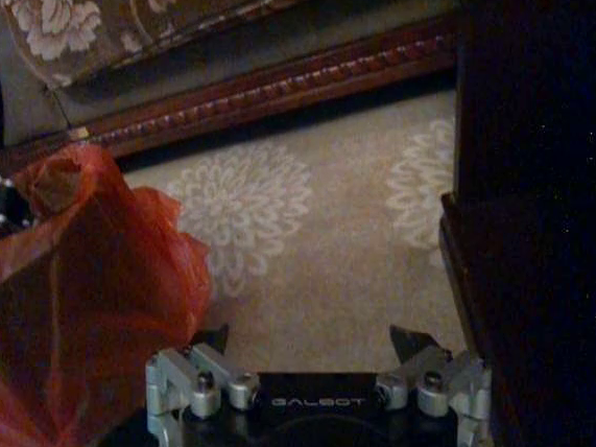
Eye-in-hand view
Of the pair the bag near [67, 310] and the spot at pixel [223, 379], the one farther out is the bag near [67, 310].
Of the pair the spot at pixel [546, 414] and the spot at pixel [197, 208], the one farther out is the spot at pixel [197, 208].
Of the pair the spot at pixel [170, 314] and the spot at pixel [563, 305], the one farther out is the spot at pixel [170, 314].
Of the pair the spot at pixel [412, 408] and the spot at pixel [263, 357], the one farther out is the spot at pixel [263, 357].
